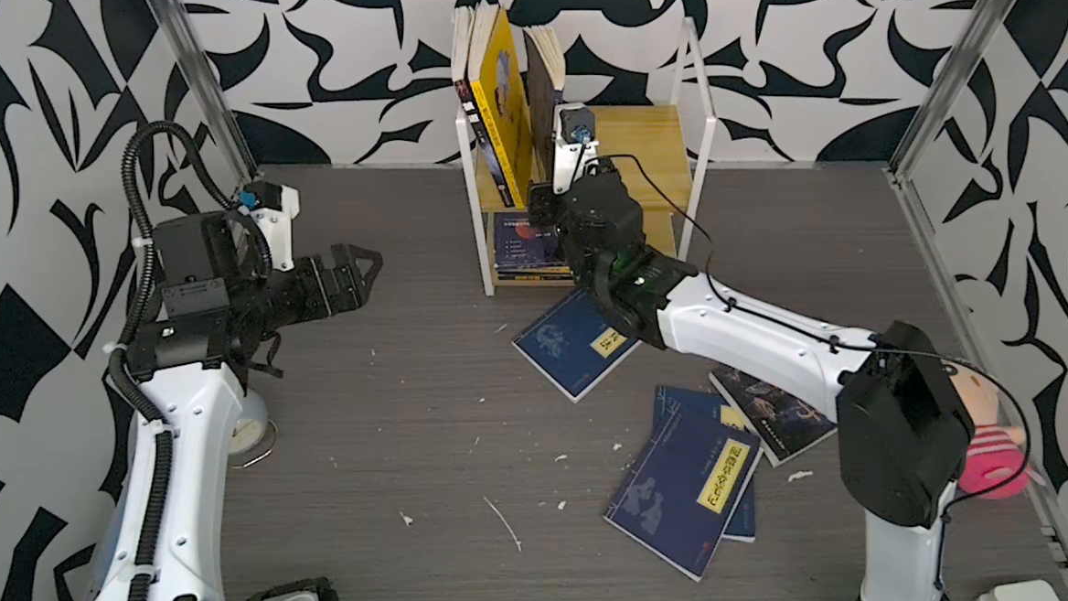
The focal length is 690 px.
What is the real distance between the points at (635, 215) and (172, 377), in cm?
39.4
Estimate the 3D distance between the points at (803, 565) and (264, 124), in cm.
107.6
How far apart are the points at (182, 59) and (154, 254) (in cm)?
62.8
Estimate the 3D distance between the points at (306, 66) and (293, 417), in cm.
55.0
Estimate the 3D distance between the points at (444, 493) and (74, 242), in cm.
55.0
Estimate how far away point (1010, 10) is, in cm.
101.7
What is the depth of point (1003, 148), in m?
1.02
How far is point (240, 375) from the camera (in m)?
0.56
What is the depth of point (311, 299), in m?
0.69
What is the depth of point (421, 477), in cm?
88.6
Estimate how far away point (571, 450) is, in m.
0.91
